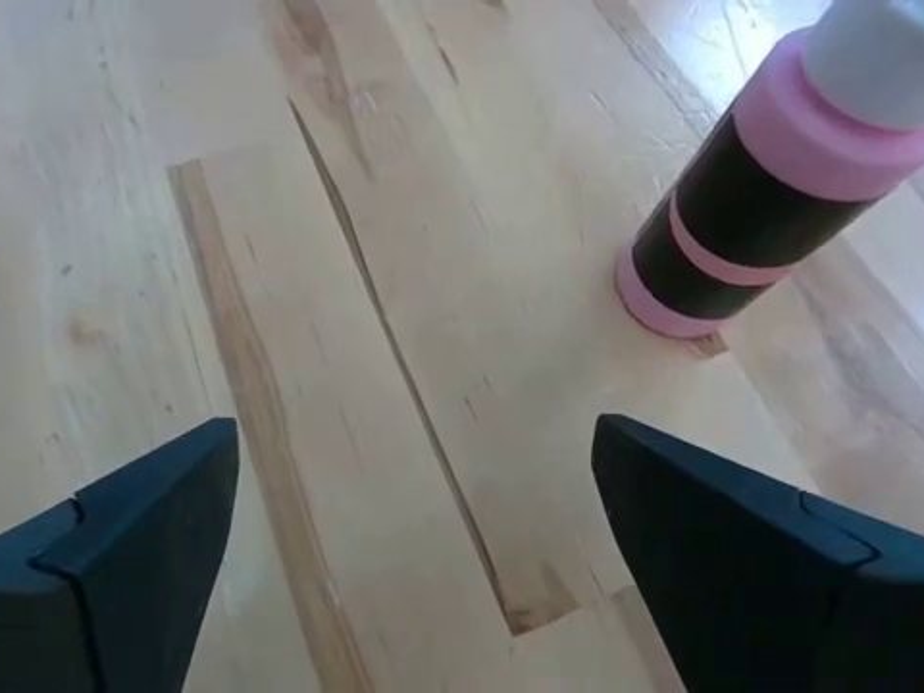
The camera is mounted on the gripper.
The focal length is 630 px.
[request] Range to the dark label at pixel (761, 212) in centimeters? Number only.
[reply] 12
[request] What's the horizontal offset of the dark label at pixel (761, 212) from the tool tip in this view in centimeters?
[reply] 7 to the right
[request] how much up/down does the arm need to go, in the gripper's frame, to face the dark label at pixel (761, 212) straight on
(in centimeters)
[reply] 4 up
